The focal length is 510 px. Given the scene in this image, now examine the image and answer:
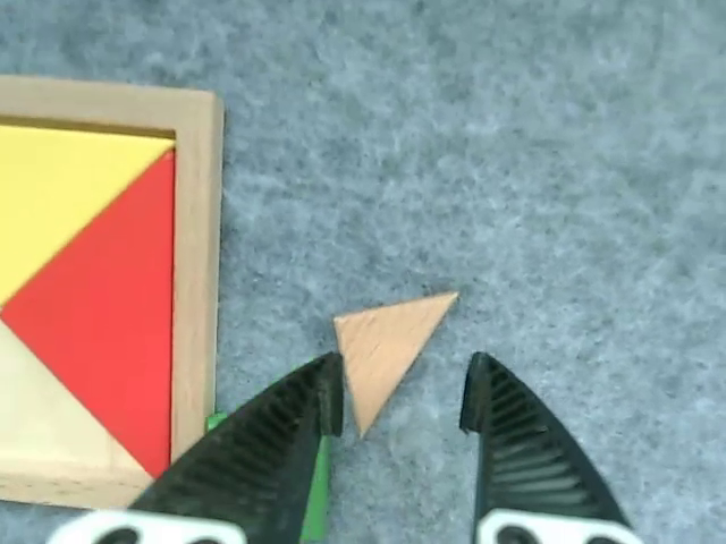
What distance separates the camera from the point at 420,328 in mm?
142

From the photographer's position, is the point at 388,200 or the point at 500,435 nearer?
the point at 500,435

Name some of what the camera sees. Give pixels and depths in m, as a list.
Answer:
- little wooden triangle [386, 346]: 0.143 m
- tray [199, 261]: 0.138 m
- yellow triangle [68, 193]: 0.136 m

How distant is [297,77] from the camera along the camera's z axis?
0.138 metres

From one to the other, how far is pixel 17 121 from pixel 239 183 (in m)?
0.059

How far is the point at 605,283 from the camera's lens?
0.144 metres

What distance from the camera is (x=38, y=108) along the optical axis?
13.3 centimetres

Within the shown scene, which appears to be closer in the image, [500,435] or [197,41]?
[500,435]

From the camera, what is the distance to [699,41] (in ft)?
0.434

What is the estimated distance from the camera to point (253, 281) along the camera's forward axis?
0.482 ft

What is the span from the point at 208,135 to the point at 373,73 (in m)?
0.046

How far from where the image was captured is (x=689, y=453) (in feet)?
0.494

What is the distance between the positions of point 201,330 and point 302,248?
0.036m

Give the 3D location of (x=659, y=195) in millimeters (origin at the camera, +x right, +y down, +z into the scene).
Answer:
(77, -21, 139)

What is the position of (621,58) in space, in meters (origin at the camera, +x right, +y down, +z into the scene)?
(0.064, -0.056, 0.134)

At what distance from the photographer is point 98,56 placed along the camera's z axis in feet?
0.454

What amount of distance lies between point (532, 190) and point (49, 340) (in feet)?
0.457
